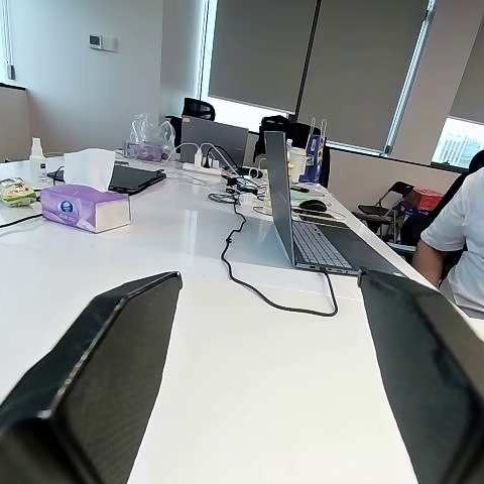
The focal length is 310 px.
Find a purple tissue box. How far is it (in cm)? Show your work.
Position in the image: (75, 206)
Edge pixels: (81, 228), (89, 188)
Size in pixels = √((89 - 81)² + (228 - 188)²) = 41 px
Physical size ≈ 7.9 cm
Depth = focal length · physical size / size in pixels = 310 · 7.9 / 41 = 59.7 cm
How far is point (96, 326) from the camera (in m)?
0.062
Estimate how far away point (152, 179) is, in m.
1.094
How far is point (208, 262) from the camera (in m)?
0.558
